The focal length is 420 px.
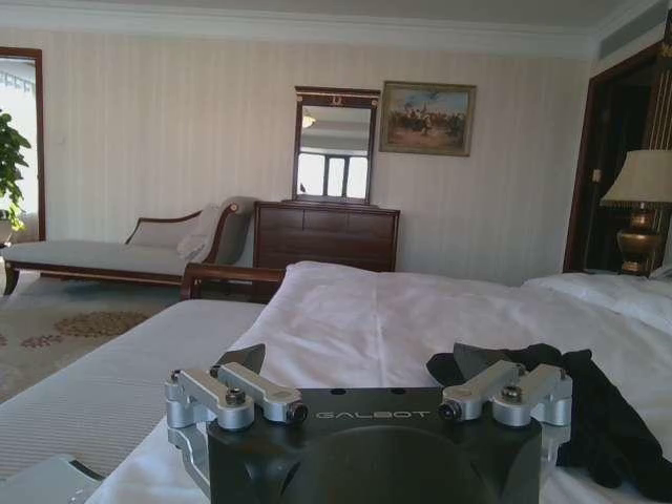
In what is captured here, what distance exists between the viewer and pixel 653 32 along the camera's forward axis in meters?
2.79

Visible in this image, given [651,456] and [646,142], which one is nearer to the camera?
[651,456]

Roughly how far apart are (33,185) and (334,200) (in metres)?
2.96

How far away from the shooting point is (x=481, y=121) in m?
3.62

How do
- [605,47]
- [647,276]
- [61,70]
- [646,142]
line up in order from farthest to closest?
[61,70]
[605,47]
[646,142]
[647,276]

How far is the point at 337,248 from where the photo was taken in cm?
332.1

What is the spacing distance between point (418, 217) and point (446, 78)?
48.58 inches

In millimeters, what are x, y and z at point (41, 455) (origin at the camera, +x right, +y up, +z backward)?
(-497, -331, -689)

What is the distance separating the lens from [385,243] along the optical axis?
10.832ft

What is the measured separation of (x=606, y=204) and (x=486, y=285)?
1368 millimetres

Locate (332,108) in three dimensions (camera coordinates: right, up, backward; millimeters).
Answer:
(-47, 1305, -3615)

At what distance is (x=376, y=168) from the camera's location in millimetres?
3706

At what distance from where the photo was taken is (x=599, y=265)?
11.629 feet

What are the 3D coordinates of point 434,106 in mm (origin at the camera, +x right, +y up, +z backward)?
(844, 1324, -3612)

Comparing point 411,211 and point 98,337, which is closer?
point 98,337

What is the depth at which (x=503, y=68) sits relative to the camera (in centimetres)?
356.1

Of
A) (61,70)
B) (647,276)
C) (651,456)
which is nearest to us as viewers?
(651,456)

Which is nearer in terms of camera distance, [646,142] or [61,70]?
[646,142]

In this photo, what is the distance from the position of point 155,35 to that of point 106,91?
26.61 inches

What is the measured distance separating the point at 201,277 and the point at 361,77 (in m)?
2.56

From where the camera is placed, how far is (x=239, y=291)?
3647 millimetres

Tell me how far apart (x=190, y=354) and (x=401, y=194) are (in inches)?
112.75

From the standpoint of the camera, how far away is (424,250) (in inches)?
148.77
